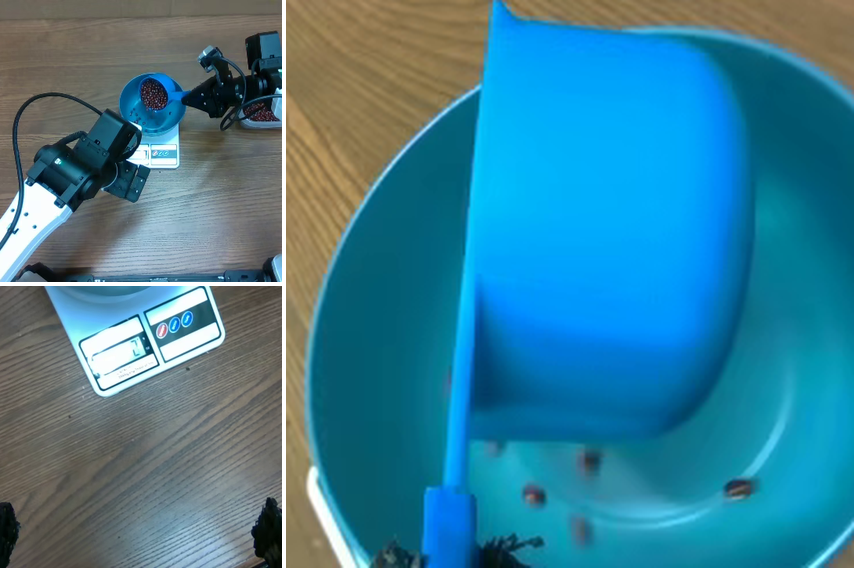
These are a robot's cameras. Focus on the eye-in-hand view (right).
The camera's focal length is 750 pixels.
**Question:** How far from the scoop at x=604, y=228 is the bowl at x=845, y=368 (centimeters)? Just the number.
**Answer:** 14.2

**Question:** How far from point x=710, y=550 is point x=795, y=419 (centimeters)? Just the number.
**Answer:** 5.0

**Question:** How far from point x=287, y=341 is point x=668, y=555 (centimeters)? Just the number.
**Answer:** 22.4

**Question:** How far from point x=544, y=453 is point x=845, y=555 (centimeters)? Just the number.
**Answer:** 10.2

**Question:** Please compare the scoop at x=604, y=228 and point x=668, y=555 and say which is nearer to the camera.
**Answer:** scoop at x=604, y=228

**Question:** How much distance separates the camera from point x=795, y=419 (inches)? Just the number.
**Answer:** 9.7

